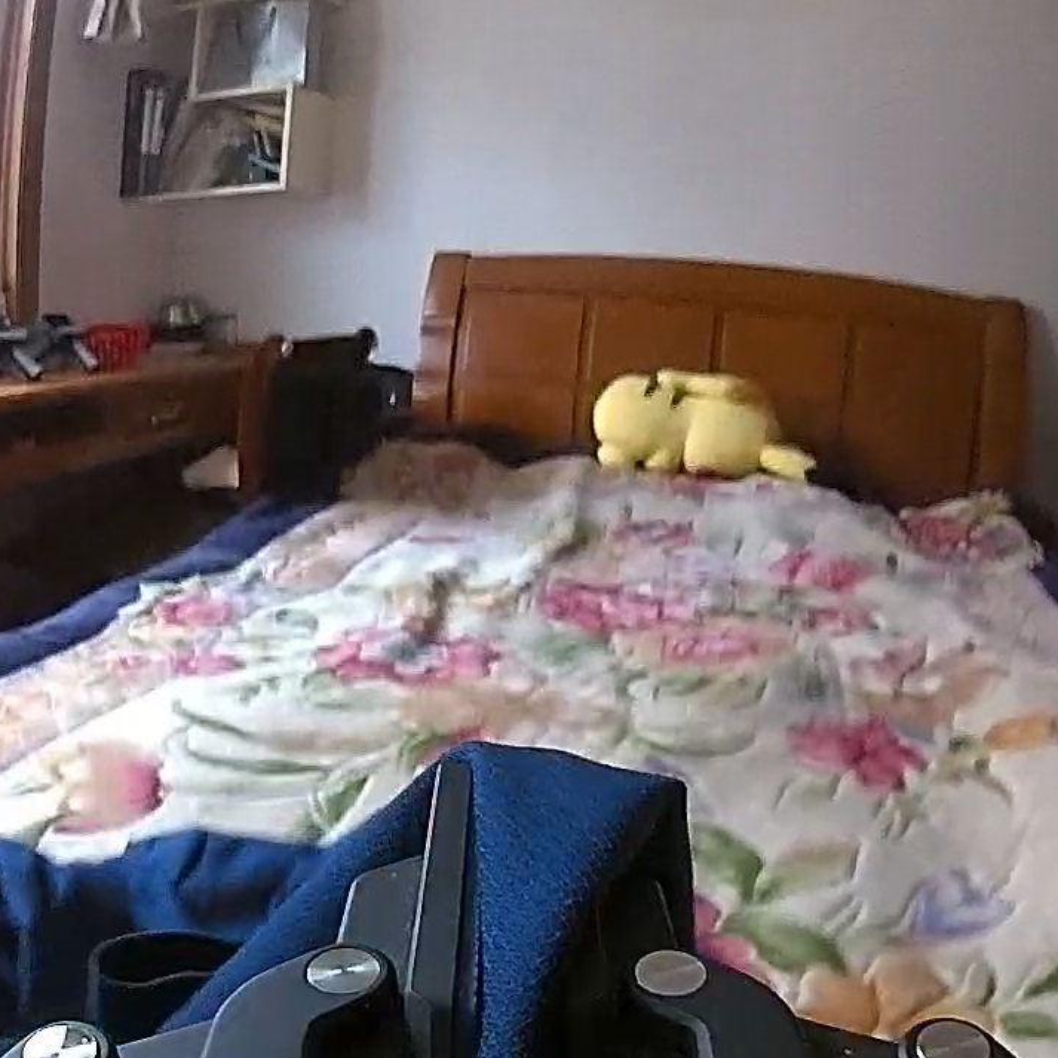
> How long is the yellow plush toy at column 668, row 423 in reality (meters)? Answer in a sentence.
I'd say 0.38m.
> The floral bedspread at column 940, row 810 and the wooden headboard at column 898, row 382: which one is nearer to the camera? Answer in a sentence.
The floral bedspread is in front.
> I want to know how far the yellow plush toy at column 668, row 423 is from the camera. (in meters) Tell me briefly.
Approximately 1.83m.
